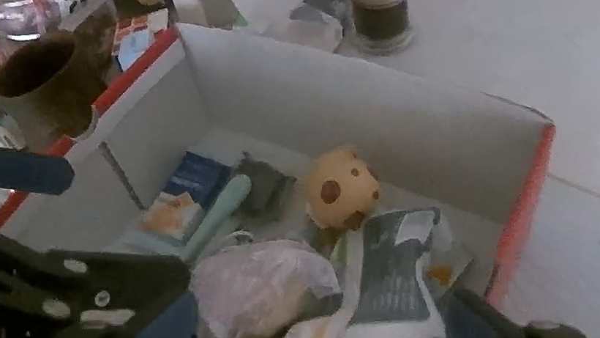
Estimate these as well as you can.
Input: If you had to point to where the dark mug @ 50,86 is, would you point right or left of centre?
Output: left
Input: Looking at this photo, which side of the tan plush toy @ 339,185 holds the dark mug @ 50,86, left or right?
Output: left
